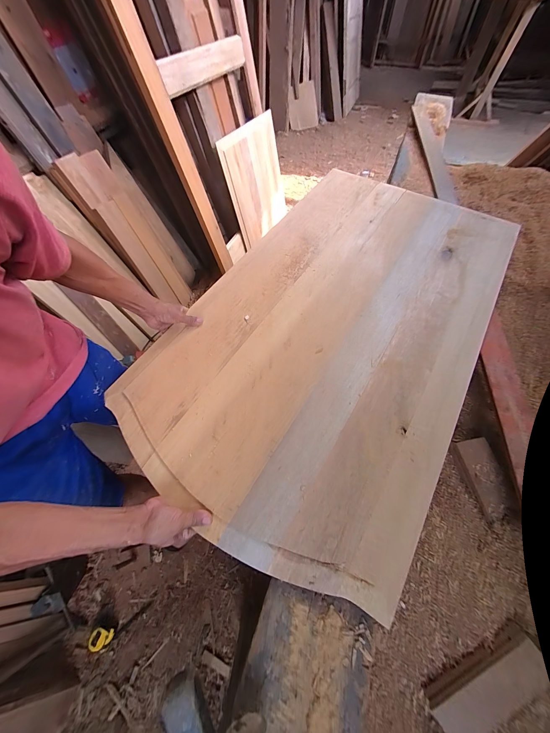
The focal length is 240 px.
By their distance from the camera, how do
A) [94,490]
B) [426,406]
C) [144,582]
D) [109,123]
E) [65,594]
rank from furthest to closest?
[109,123] → [144,582] → [65,594] → [94,490] → [426,406]

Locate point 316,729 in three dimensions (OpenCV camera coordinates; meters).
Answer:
(0.058, 0.507, 0.339)

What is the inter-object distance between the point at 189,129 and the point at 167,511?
1.564m

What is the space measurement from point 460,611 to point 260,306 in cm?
81.2

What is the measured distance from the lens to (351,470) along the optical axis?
1.553ft

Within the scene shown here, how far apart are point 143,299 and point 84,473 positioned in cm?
43.2

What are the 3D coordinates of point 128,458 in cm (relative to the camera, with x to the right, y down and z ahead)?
(-62.3, 39.2, 103.1)

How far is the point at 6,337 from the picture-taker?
0.249m

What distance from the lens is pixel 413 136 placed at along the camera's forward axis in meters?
1.118

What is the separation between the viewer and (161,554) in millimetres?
906

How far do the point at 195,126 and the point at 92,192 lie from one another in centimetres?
58.1

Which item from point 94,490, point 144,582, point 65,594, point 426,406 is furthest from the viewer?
point 144,582

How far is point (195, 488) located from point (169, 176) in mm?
1637

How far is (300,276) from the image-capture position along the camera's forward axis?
71.2 cm

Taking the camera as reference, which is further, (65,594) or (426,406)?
(65,594)

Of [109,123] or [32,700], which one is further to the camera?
[109,123]

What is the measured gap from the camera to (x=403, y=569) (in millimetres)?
403

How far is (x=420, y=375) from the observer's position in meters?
0.561

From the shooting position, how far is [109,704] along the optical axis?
693 mm

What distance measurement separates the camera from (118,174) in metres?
1.185

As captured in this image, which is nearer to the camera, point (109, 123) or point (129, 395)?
point (129, 395)

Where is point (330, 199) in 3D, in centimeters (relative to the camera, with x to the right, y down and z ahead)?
(20.1, -60.5, 87.7)

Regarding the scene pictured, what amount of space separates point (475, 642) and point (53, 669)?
1.112 metres
